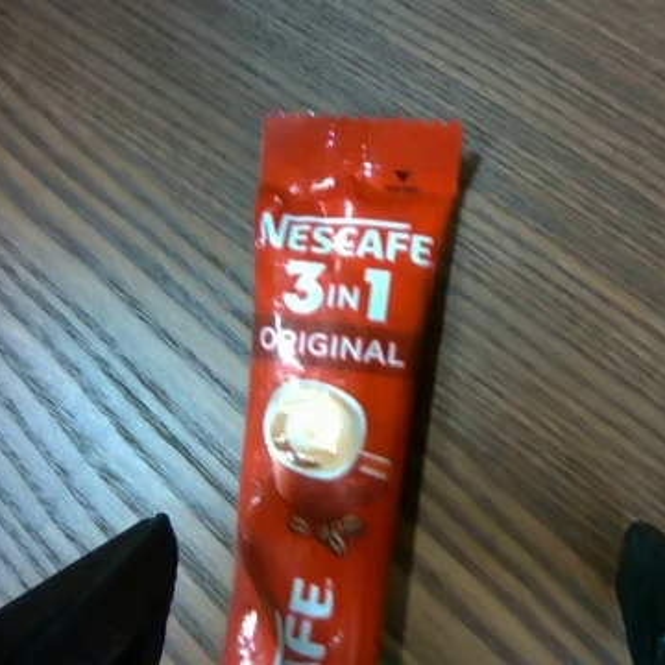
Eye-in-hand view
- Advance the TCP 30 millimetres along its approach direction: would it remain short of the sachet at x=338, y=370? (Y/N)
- N
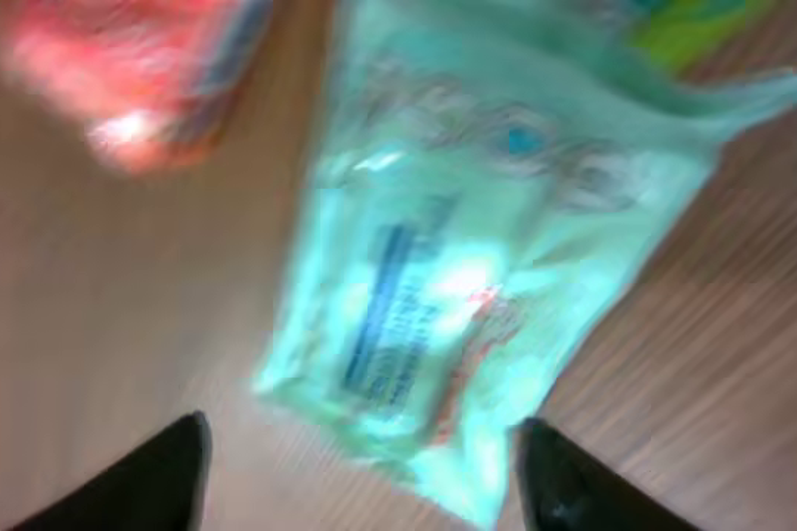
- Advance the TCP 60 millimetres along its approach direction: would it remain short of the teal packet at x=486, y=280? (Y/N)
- N
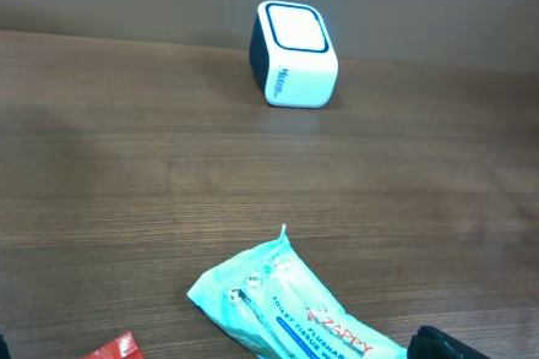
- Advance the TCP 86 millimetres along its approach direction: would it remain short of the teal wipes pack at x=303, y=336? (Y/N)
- Y
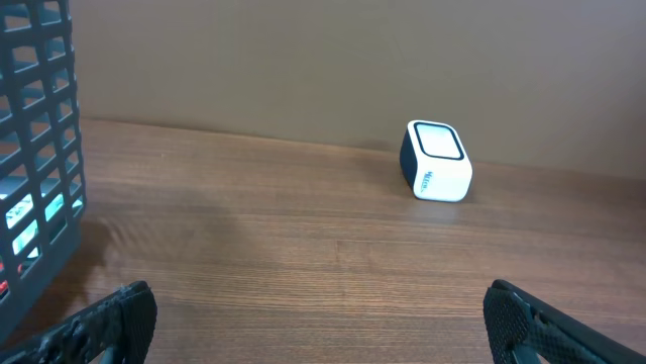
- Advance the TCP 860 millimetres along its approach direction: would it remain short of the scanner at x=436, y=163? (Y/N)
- N
